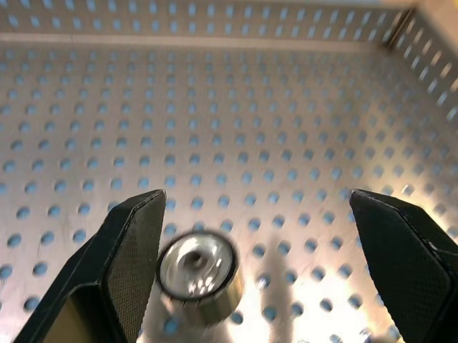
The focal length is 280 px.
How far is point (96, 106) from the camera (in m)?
0.191
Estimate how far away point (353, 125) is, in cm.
20.6
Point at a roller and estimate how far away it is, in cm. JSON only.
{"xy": [200, 278], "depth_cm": 10.5}
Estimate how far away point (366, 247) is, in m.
0.084
